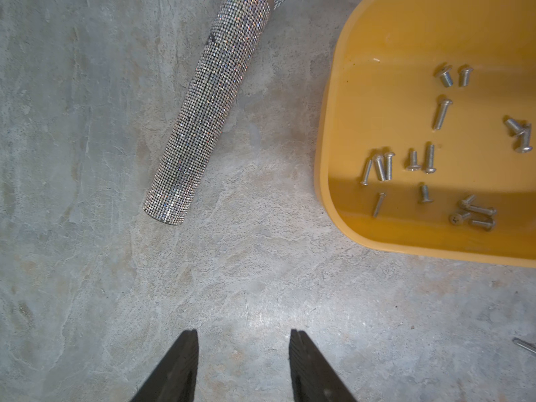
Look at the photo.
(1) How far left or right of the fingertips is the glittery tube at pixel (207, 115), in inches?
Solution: Something like 1.2 in to the left.
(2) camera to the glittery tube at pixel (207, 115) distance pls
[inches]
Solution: 7.1 in or so.
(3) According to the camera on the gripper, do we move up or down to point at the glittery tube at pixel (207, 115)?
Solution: Go up to aim at the glittery tube at pixel (207, 115).
